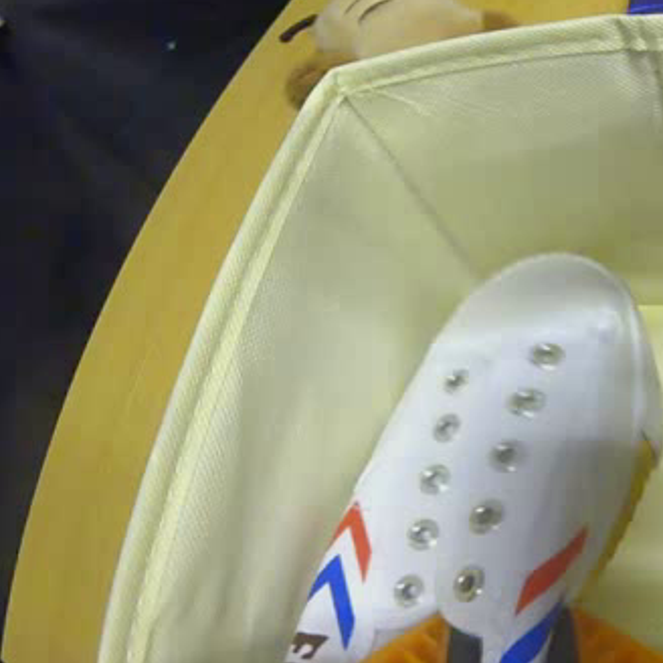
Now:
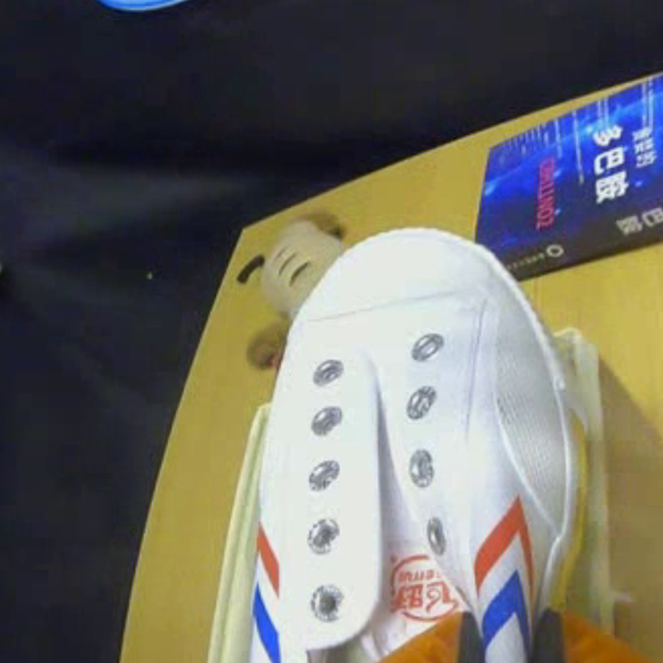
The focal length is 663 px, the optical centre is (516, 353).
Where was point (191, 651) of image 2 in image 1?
[115, 494]
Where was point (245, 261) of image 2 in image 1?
[292, 23]
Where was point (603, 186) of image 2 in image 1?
out of view
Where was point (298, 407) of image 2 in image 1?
moved
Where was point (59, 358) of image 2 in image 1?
[45, 136]
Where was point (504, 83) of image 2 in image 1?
out of view
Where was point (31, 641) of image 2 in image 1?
out of view
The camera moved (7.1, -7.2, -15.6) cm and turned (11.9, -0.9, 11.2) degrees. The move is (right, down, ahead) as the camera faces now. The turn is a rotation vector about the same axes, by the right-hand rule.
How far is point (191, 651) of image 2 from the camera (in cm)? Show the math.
Match in image 1: (115, 494)
Lens distortion: too large to triangulate
Depth ≈ 48.9 cm
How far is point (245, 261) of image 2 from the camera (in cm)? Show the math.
Match in image 1: (292, 23)
Lens distortion: too large to triangulate
Depth ≈ 84.5 cm
